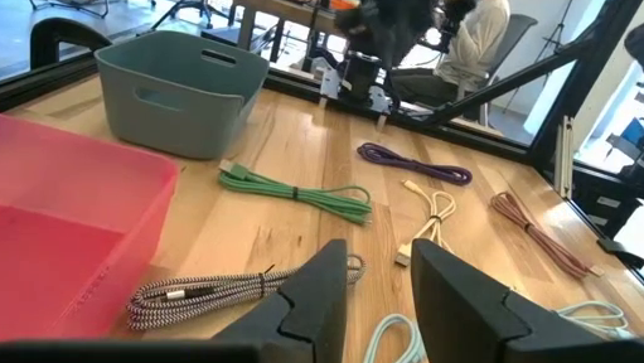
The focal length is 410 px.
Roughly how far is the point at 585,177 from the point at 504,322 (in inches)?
32.56

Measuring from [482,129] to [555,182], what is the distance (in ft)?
0.571

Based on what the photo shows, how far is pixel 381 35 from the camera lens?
519 millimetres

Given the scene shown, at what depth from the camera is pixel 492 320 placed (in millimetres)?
62

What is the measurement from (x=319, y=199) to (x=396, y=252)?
0.309 feet

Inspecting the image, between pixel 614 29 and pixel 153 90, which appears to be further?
pixel 614 29

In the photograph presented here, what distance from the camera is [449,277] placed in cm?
7.9

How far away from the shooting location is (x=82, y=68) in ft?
1.760

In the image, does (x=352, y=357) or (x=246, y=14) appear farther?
(x=246, y=14)

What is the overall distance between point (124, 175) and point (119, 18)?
15.080 ft

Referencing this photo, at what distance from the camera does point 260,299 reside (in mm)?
287

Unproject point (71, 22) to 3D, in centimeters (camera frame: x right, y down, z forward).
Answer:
(-33.7, -21.4, 56.8)

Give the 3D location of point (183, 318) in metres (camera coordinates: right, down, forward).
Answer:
(-0.084, 0.083, 0.251)

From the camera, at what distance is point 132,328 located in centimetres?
24.3

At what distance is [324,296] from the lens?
0.072m

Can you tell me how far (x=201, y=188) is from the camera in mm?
390

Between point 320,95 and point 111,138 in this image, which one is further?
point 320,95

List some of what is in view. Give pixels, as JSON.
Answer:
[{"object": "grey braided cable", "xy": [211, 293]}]
